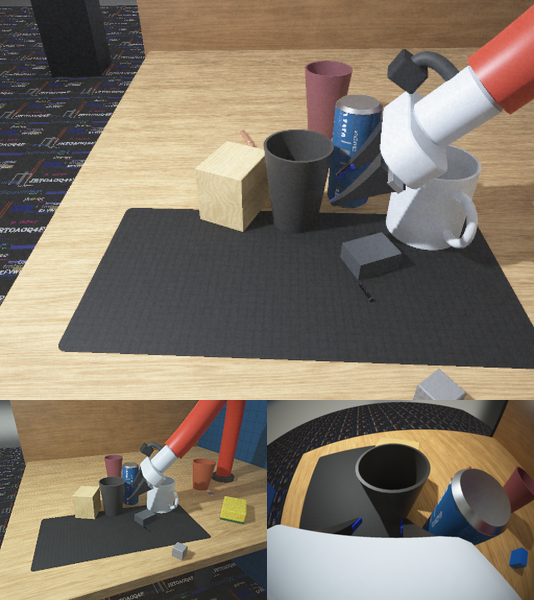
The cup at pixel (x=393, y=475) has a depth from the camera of 17.2 centimetres.
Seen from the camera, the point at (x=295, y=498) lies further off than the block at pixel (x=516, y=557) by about 7.2 centimetres.
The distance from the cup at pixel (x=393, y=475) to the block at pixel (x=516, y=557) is 29.4 centimetres.
